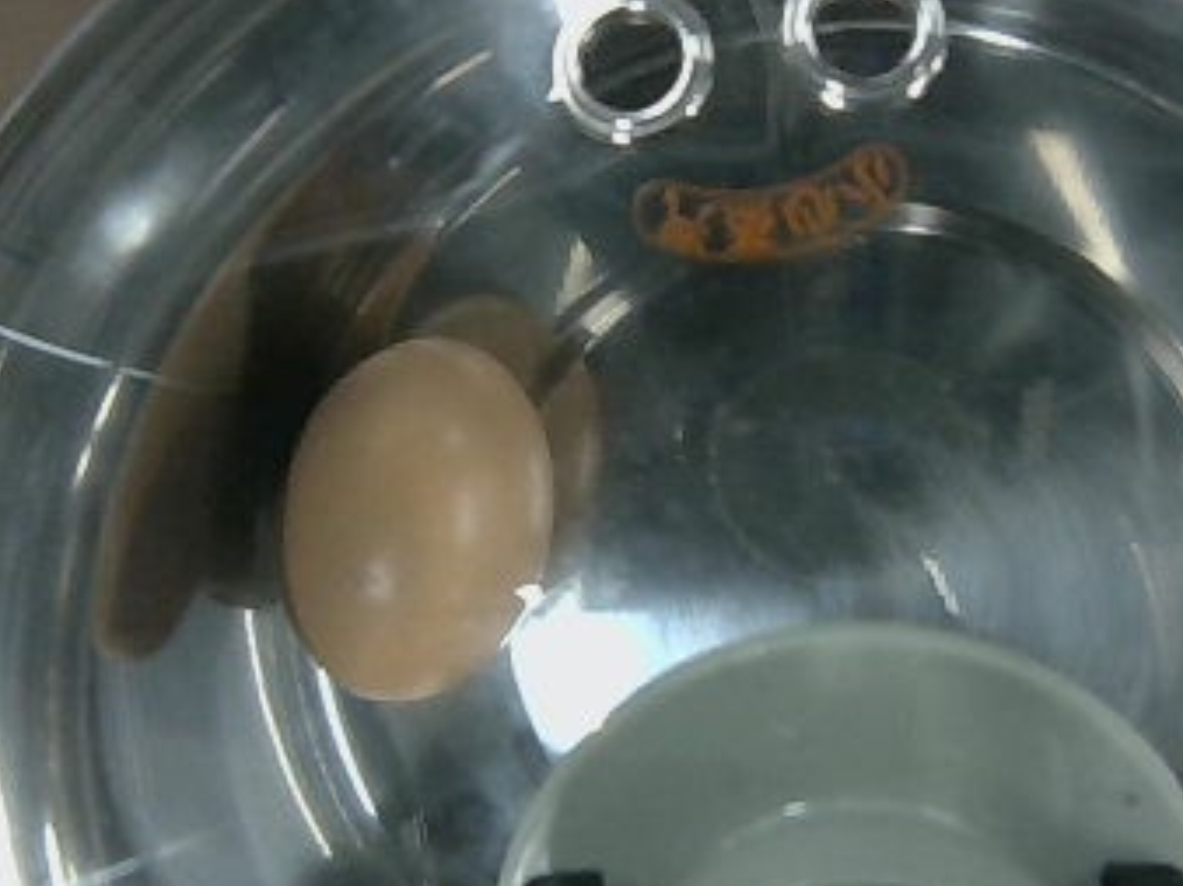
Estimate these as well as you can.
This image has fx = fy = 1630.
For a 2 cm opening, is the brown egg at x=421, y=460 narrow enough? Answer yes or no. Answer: No
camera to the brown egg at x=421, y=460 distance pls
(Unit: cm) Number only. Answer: 24.7
